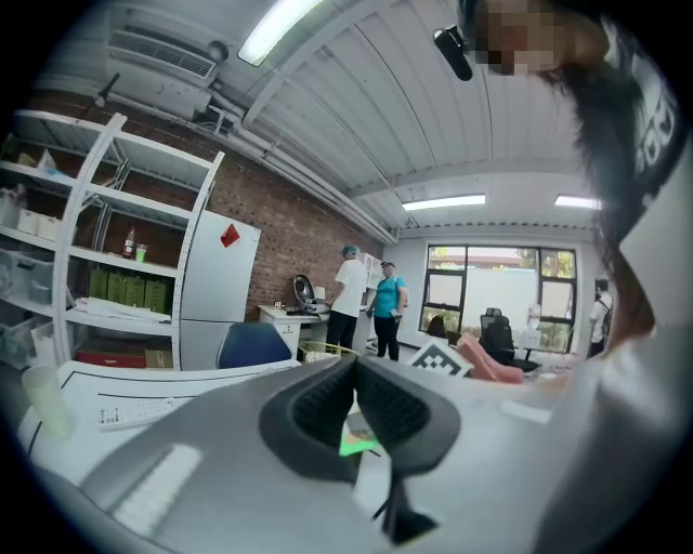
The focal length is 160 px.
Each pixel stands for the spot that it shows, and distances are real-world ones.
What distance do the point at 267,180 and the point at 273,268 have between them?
1.211 metres

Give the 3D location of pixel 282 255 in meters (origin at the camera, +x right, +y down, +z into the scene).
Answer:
(-0.932, -0.297, 2.149)

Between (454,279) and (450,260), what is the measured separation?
466 millimetres

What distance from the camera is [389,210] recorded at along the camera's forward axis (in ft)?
10.582

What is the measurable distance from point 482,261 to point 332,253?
3.285 m

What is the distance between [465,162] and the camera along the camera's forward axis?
156.2cm

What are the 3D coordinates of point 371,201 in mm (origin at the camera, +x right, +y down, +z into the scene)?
(438, -1486, 3017)

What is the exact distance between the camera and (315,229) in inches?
100.28

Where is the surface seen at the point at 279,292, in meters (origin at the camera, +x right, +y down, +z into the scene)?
(-0.962, 0.213, 2.148)

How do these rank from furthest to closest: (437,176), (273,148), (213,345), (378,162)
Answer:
1. (378,162)
2. (437,176)
3. (273,148)
4. (213,345)

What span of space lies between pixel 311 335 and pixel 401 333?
240.6 cm

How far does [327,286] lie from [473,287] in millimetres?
3158

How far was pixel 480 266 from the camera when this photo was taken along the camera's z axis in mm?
3091

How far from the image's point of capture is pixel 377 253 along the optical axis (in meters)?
4.047

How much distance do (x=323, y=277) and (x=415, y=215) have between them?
2.334m

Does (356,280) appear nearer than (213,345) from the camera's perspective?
No

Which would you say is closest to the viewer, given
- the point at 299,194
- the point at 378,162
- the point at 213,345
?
the point at 213,345

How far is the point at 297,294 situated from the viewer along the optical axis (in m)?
2.106

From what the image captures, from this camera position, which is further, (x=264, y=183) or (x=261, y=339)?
(x=264, y=183)

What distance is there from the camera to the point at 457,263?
11.095 ft

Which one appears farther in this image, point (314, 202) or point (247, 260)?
point (314, 202)

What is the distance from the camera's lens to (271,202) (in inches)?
76.62

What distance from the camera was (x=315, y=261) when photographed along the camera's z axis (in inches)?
102.15
